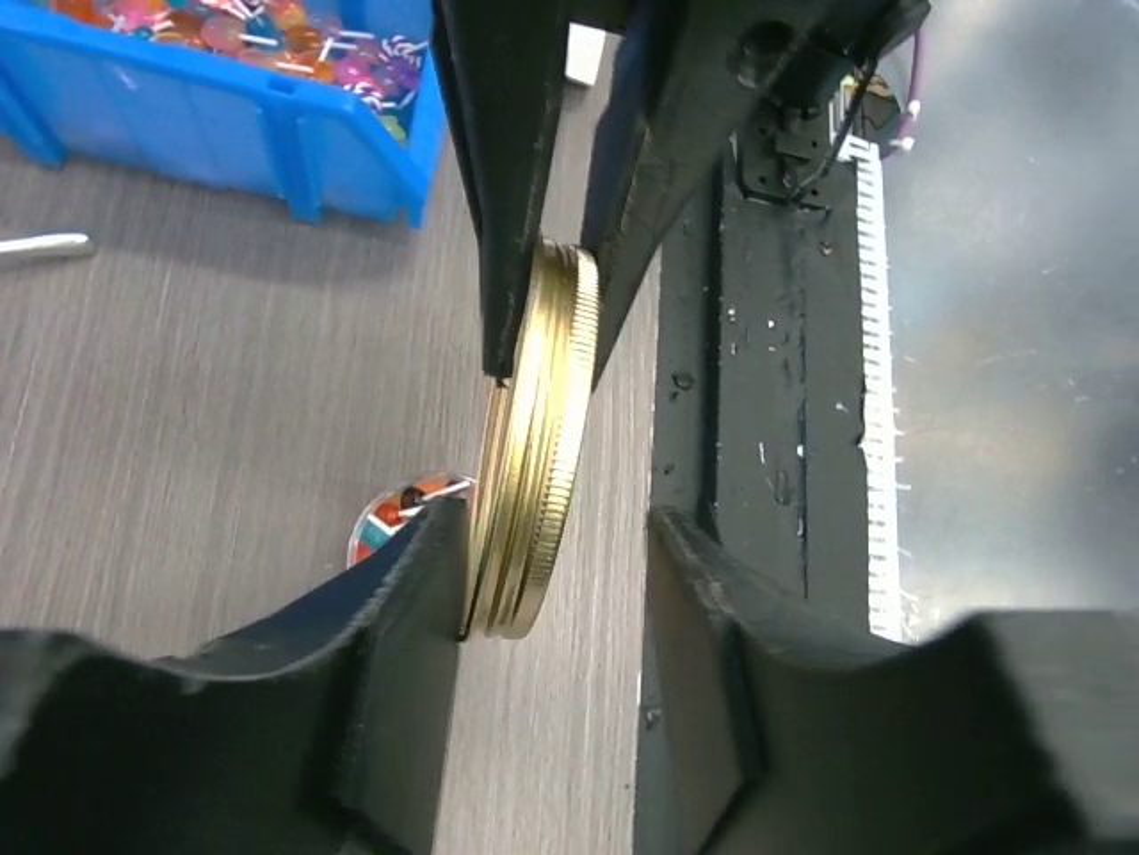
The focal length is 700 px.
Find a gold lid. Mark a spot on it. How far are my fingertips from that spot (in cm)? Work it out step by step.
Where the fingertips would meet: pixel (555, 517), depth ≈ 14.9 cm
Gold lid: pixel (536, 414), depth ≈ 11.4 cm
Ahead = object depth − fingertip depth = 11.4 − 14.9 = -3.5 cm
Right of the fingertips ≈ -0.2 cm
Down from the fingertips ≈ -2.1 cm
Straight-line distance = √(ahead² + right² + down²) = √((-3.5)² + (-0.2)² + (-2.1)²) = 4.1 cm
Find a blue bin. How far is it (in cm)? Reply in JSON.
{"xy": [187, 114], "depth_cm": 32.5}
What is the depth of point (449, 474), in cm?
35.1
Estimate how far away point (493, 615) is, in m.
0.124
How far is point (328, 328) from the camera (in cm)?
39.0
